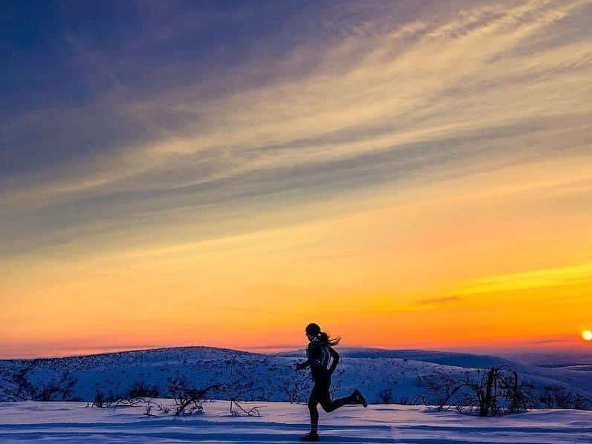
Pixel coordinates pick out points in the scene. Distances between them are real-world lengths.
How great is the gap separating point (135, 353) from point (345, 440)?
95.5ft

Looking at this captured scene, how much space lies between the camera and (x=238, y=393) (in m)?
24.0

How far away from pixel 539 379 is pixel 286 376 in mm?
12092

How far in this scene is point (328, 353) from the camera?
31.1 feet

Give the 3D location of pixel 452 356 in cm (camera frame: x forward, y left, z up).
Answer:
(5377, -1342, -1155)

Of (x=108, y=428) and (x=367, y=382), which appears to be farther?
(x=367, y=382)

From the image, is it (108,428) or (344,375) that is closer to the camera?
(108,428)

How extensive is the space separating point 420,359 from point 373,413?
135 ft

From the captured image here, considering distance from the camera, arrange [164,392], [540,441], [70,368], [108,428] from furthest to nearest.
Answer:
[70,368], [164,392], [108,428], [540,441]

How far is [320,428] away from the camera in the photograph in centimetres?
974

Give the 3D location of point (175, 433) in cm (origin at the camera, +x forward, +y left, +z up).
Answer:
(952, 182, -319)

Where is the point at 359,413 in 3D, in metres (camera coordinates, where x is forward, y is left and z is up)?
(11.73, -1.19, -3.59)

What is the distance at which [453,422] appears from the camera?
10.2m

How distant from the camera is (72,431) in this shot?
9.68 meters

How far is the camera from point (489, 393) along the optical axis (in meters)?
11.1

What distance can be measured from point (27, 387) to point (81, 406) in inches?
591

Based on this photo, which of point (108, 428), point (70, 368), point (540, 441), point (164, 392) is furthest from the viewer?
point (70, 368)

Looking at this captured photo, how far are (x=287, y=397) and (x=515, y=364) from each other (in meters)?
22.4

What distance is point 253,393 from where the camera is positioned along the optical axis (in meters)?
24.2

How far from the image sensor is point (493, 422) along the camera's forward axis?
10.0 meters

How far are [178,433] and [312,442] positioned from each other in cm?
224

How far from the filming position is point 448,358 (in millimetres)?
52441

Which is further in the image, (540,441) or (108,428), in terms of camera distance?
(108,428)
